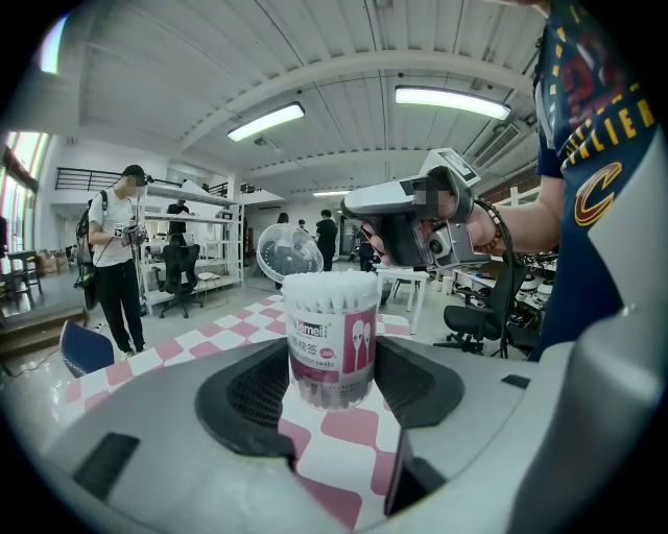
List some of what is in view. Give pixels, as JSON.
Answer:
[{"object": "clear round disc", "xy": [289, 249]}, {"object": "tub", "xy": [331, 340]}]

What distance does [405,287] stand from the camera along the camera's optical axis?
12.562 feet

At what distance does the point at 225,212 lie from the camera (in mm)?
2864

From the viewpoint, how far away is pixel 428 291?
12.160 feet

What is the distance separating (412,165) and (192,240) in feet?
14.529

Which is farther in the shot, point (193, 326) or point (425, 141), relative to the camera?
point (425, 141)

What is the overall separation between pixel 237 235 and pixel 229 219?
534 mm

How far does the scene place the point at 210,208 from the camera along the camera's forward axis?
455.1 cm

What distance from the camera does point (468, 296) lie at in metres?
1.450

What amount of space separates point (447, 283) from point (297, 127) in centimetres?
471.0

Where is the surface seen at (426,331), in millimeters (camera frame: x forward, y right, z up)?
(1898, 1297, -918)

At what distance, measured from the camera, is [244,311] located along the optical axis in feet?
1.801

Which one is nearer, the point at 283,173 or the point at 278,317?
the point at 278,317

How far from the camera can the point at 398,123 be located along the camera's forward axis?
1.817 meters

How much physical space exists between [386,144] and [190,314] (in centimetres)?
432.5

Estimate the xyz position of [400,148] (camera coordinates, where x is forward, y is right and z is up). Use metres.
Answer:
(2.499, 1.308, 2.245)

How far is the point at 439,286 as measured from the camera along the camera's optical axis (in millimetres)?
3845

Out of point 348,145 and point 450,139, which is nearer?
point 450,139
